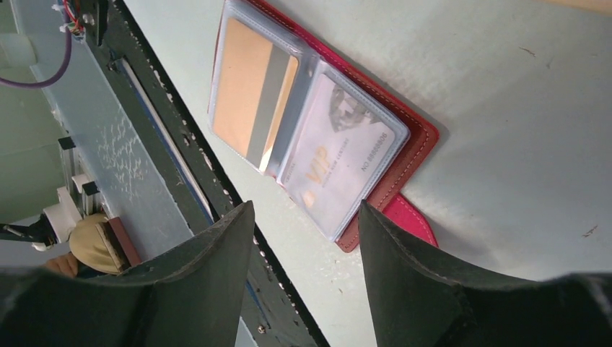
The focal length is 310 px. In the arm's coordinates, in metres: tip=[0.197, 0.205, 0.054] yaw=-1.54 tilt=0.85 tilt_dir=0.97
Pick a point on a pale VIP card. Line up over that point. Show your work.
Pale VIP card: at (345, 137)
Spot straight below the gripper: (347, 184)
Offset right in the picture ~ -0.003 m
Offset up in the picture ~ 0.026 m
Picture right, in the arm's axes = (cos(yaw), sin(yaw)) = (cos(-1.54), sin(-1.54)) = (0.031, -1.000)
Picture up, in the arm's axes = (-sin(yaw), cos(yaw)) = (1.000, 0.031)
Move = offset right * picture right + offset up * picture up = -0.003 * (0.031, -1.000) + 0.026 * (1.000, 0.031) = (0.026, 0.004) m
New position = tip + move = (0.197, 0.205) + (0.026, 0.004) = (0.223, 0.209) m
Length of the move = sqrt(0.026**2 + 0.004**2) = 0.026 m
Lined up before the move (within 0.02 m)? 0.026 >= 0.02, so no
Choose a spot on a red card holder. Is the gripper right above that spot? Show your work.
Red card holder: at (417, 148)
Spot straight below the gripper: (347, 184)
Offset right in the picture ~ 0.033 m
Offset up in the picture ~ 0.028 m
Picture right, in the arm's axes = (cos(yaw), sin(yaw)) = (cos(-1.54), sin(-1.54)) = (0.031, -1.000)
Picture up, in the arm's axes = (-sin(yaw), cos(yaw)) = (1.000, 0.031)
Move = offset right * picture right + offset up * picture up = 0.033 * (0.031, -1.000) + 0.028 * (1.000, 0.031) = (0.029, -0.032) m
New position = tip + move = (0.197, 0.205) + (0.029, -0.032) = (0.226, 0.173) m
Length of the move = sqrt(0.029**2 + (-0.032)**2) = 0.043 m
Lined up (within 0.02 m)? 0.043 >= 0.02, so no
